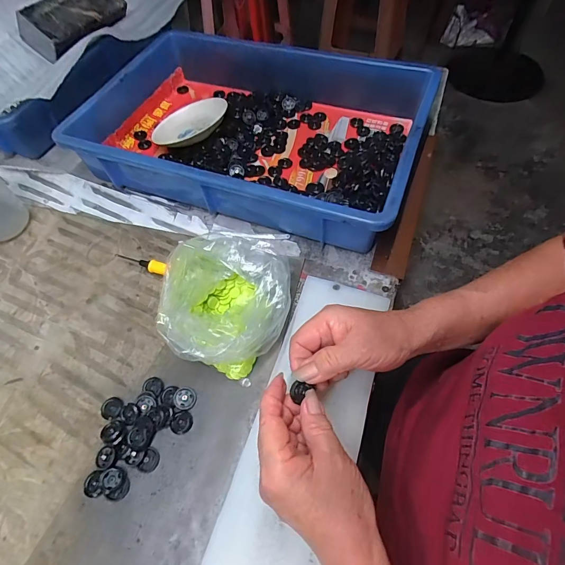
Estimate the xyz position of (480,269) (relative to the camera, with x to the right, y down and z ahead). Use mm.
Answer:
(620, -41, 1106)

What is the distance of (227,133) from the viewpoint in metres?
0.51

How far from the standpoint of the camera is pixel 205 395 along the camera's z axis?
341 millimetres

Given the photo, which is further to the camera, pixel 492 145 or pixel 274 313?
pixel 492 145

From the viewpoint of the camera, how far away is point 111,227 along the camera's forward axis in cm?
45.0

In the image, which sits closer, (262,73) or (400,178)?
(400,178)

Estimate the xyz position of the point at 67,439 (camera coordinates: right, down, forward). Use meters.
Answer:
(-0.198, 0.145, 0.325)

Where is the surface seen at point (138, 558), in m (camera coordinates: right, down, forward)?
(-0.113, 0.217, 0.276)

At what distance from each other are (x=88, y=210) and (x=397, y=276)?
1.317 ft

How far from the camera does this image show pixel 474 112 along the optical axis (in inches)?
56.80

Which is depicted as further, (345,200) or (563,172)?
(563,172)

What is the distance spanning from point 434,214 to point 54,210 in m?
1.10

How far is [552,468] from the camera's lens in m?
0.18

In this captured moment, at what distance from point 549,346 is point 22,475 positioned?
1.378 feet

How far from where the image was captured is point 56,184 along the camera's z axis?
487 millimetres

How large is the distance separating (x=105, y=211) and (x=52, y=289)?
0.12 metres

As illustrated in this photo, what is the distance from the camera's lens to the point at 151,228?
44.7cm

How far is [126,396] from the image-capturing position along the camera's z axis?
34.1cm

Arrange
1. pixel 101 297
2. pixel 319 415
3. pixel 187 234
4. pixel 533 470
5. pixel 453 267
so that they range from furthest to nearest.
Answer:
pixel 453 267
pixel 187 234
pixel 101 297
pixel 319 415
pixel 533 470

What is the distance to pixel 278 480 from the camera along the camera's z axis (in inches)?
8.62

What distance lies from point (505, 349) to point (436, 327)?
0.174ft

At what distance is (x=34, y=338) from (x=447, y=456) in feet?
1.34

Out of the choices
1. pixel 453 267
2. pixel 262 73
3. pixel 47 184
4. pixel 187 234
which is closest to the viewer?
pixel 187 234
